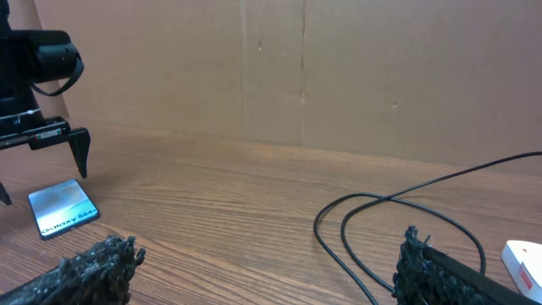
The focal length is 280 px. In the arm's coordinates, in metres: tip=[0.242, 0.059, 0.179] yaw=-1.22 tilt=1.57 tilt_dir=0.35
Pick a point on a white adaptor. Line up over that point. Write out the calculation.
White adaptor: at (522, 252)
Where the gripper would land: below the picture
Offset right in the picture ≈ 0.281 m
Offset up in the picture ≈ 0.161 m
Picture right, in the arm's axes = (cos(yaw), sin(yaw)) = (cos(-1.22), sin(-1.22)) = (0.344, -0.939)
Picture up, in the arm's axes = (-sin(yaw), cos(yaw)) = (0.939, 0.344)
Move = offset right · picture right + offset up · picture up = 0.281 · (0.344, -0.939) + 0.161 · (0.939, 0.344) = (0.248, -0.208) m
New position = tip + move = (0.242, 0.059) + (0.248, -0.208) = (0.490, -0.149) m
Distance to move = √(0.248² + (-0.208)²) = 0.324 m
Lined up before the move (within 0.02 m)? 0.324 ≥ 0.02, so no
